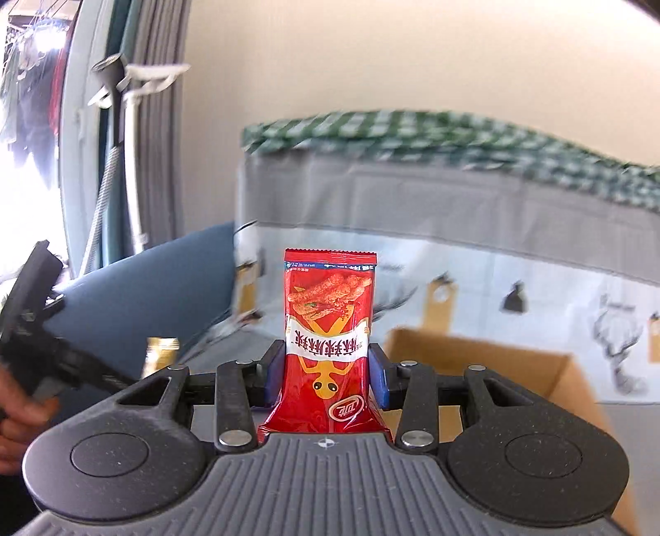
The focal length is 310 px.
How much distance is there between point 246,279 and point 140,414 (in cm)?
58.7

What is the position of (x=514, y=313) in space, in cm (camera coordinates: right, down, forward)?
(39.7, 8.0, 56.3)

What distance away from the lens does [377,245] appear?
2.146ft

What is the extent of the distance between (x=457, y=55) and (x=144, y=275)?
91.4 cm

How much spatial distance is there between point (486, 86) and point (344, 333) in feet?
2.805

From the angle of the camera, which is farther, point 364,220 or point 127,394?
point 364,220

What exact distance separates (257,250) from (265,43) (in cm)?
69.1

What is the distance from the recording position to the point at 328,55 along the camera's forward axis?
729 millimetres

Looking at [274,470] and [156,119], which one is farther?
[156,119]

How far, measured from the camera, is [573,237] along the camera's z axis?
1.710 ft

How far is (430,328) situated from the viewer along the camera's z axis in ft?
2.002

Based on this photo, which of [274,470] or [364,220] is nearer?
[274,470]

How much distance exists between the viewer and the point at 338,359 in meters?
0.120

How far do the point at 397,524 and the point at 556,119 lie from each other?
0.961 m

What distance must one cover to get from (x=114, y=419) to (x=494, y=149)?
28.32 inches

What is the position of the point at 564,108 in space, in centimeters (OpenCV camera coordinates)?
(66.6, -47.0, 57.0)

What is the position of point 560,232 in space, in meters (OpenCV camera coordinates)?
(0.514, -0.096, 0.531)

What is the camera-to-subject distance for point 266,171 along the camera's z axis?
690mm

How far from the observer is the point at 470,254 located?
0.598 metres

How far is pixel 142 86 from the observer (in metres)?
0.588

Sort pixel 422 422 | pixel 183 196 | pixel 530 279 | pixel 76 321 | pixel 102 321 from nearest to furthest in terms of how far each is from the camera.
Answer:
pixel 422 422
pixel 76 321
pixel 102 321
pixel 530 279
pixel 183 196

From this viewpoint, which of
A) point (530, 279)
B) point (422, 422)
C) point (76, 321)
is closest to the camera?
point (422, 422)

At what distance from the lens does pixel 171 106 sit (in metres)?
0.860
